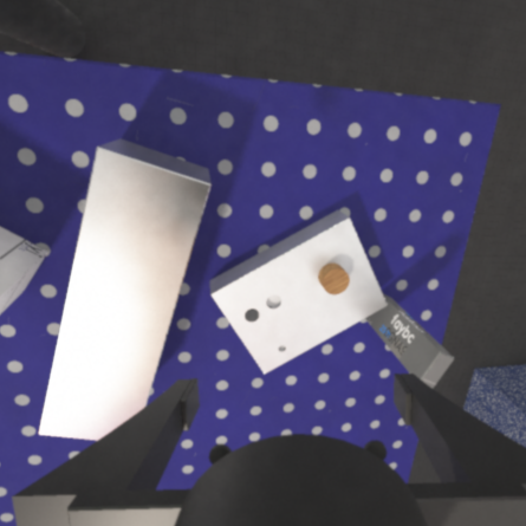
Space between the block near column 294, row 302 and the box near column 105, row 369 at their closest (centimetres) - 2.7cm
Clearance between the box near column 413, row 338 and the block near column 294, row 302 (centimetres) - 0.4cm
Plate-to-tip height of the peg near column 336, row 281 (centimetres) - 1.4cm
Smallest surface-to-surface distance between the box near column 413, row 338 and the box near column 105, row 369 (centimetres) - 18.2cm
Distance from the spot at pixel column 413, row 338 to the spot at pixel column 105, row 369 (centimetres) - 23.0cm
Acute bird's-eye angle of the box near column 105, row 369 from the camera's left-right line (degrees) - 71°
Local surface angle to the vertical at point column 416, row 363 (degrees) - 0°
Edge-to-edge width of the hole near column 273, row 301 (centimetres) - 1.3cm
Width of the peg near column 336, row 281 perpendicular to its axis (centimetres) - 2.3cm
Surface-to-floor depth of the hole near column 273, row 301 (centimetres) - 0.6cm
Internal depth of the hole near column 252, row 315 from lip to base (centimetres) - 2.2cm
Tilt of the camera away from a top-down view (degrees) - 22°
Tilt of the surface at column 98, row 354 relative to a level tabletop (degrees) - 0°
